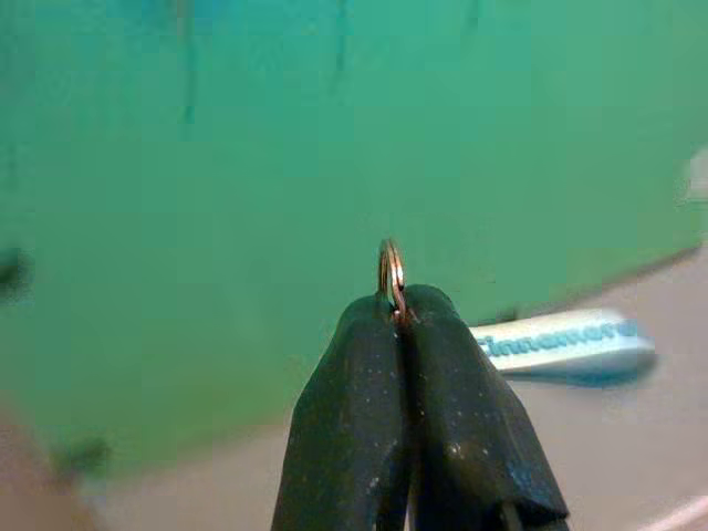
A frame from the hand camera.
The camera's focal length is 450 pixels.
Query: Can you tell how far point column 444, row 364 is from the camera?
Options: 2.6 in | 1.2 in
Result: 2.6 in
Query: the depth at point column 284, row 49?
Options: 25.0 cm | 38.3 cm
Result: 25.0 cm
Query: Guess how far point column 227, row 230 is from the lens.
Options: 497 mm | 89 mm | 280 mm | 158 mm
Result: 280 mm
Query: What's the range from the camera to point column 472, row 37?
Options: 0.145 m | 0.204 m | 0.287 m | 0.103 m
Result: 0.287 m
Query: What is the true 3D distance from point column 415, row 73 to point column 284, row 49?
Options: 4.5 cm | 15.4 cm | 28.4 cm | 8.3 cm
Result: 8.3 cm
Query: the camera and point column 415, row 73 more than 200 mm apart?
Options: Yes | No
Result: Yes
